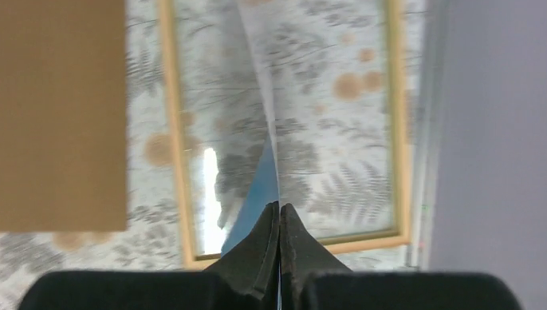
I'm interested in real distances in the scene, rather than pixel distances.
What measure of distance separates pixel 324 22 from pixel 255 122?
17.4 centimetres

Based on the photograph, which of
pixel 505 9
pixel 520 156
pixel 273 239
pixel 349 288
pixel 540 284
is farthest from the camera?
pixel 505 9

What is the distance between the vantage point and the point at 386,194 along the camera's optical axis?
526 millimetres

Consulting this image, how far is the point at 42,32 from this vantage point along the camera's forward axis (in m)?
0.45

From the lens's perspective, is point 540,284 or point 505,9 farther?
point 505,9

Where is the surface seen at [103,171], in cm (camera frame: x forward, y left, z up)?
(47.2, 23.1, -2.2)

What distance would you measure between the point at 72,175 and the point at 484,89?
57.6 centimetres

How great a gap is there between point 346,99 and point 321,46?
0.08 metres

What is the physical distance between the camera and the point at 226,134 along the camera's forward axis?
1.610 feet

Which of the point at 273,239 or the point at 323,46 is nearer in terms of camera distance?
the point at 273,239

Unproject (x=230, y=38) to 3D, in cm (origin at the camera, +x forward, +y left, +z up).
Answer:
(48.3, 5.9, 16.0)

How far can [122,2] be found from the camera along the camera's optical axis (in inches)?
18.23

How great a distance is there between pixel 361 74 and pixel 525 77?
20.4 cm

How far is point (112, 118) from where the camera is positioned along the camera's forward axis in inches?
18.49

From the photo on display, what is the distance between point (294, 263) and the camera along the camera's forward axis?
79mm

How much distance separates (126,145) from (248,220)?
0.653 ft

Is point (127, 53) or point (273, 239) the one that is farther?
point (127, 53)

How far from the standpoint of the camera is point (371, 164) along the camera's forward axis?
520 mm

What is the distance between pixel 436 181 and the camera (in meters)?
0.55

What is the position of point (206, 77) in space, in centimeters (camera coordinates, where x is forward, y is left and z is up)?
(48.3, 9.2, 10.7)

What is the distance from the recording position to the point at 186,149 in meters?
0.48

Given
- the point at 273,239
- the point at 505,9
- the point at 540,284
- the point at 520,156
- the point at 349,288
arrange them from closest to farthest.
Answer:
the point at 349,288
the point at 273,239
the point at 540,284
the point at 520,156
the point at 505,9
